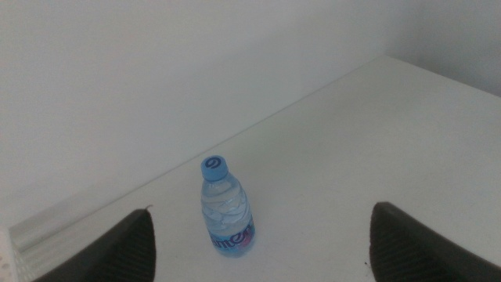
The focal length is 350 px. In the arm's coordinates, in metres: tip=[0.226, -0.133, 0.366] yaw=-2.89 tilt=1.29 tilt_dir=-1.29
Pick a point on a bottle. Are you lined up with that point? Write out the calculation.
Bottle: pixel (227, 212)
Where the gripper would land if it went straight down: below the picture
Error right in the picture ≈ -0.064 m
Error up in the picture ≈ 0.223 m
Picture right, in the arm's axes = (cos(yaw), sin(yaw)) = (cos(-2.89), sin(-2.89)) = (-0.969, -0.249)
Picture up, in the arm's axes = (-sin(yaw), cos(yaw)) = (0.249, -0.969)
Move = error right × picture right + error up × picture up = -0.064 × (-0.969, -0.249) + 0.223 × (0.249, -0.969) = (0.118, -0.200) m
New position = tip + move = (0.226, -0.133) + (0.118, -0.200) = (0.344, -0.333) m
Length of the move = √(0.118² + (-0.200)²) = 0.232 m
Lined up (within 0.02 m)? 0.232 ≥ 0.02, so no
